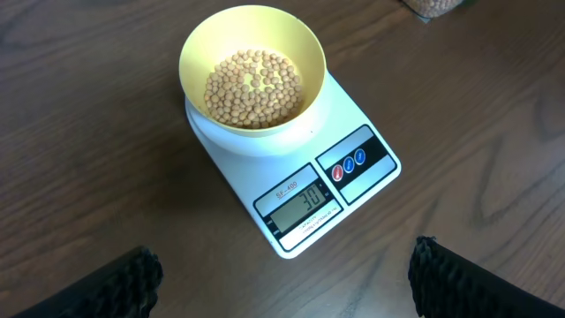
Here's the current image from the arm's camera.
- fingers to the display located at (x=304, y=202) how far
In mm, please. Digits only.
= 172
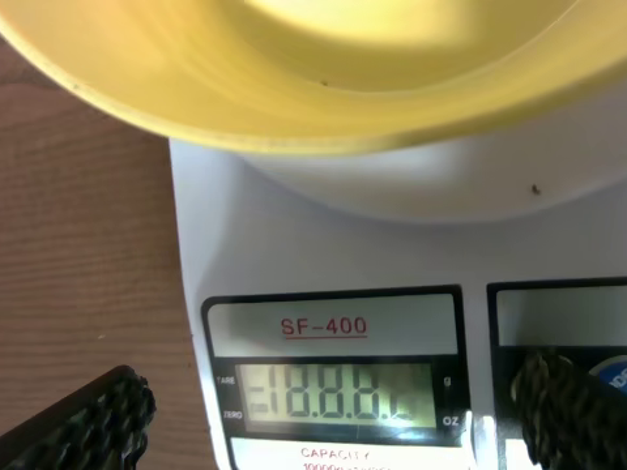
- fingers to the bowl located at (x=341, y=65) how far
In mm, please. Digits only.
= 69
